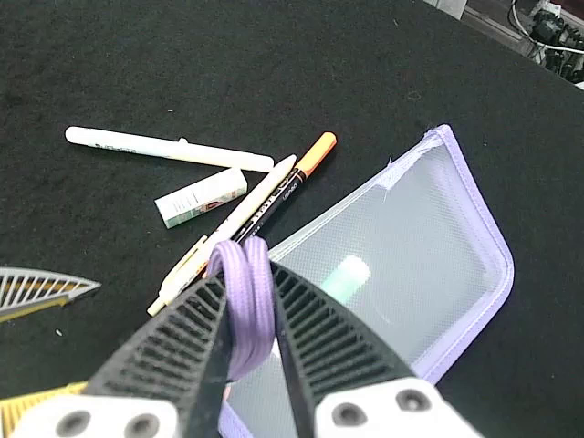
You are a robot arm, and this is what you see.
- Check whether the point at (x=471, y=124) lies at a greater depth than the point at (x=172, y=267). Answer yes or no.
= Yes.
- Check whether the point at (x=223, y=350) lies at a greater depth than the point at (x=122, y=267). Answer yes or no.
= No.
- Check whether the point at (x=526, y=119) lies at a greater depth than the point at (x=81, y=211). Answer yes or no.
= Yes.
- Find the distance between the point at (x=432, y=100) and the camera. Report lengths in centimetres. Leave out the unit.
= 33.4
